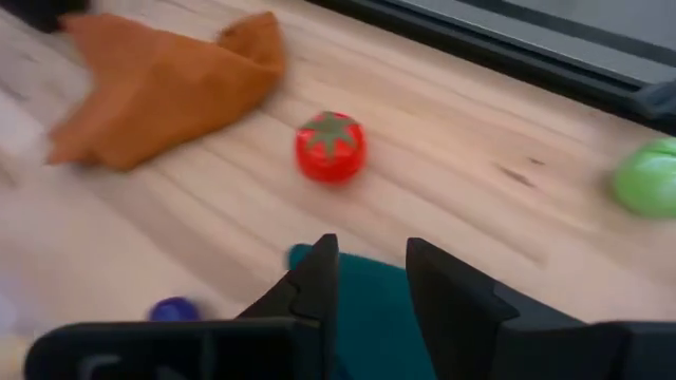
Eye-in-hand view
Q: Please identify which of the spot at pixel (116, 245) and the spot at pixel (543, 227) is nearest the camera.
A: the spot at pixel (543, 227)
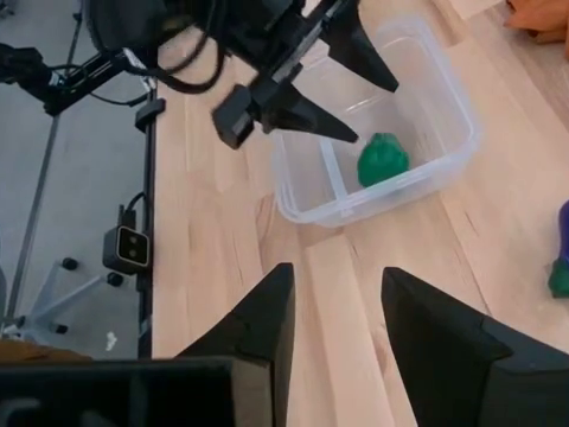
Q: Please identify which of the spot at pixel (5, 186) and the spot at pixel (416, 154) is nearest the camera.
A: the spot at pixel (416, 154)
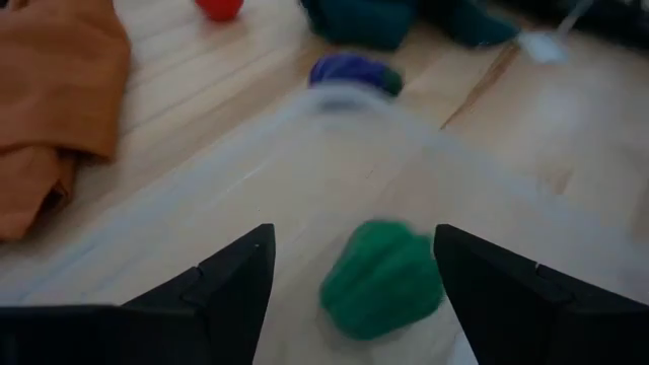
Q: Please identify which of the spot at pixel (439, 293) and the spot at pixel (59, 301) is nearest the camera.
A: the spot at pixel (439, 293)
